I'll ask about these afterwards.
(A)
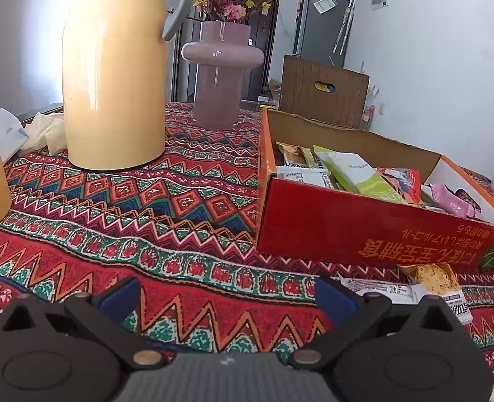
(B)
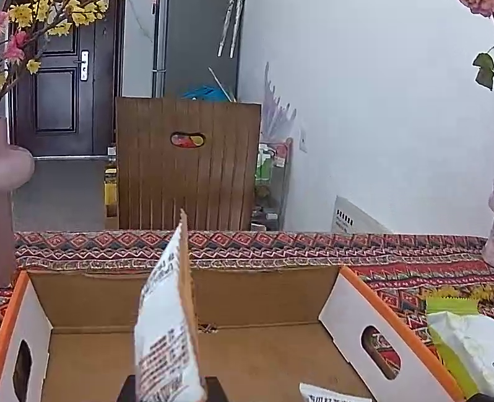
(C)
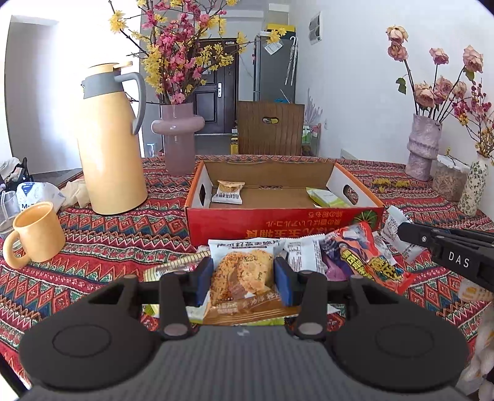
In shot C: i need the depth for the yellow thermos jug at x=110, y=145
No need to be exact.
374 millimetres

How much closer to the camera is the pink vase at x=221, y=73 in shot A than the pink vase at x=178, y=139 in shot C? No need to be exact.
145 millimetres

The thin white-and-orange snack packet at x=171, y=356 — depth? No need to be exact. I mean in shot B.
108 millimetres

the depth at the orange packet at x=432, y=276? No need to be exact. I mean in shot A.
185 millimetres

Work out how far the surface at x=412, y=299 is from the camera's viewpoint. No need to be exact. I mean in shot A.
158 millimetres

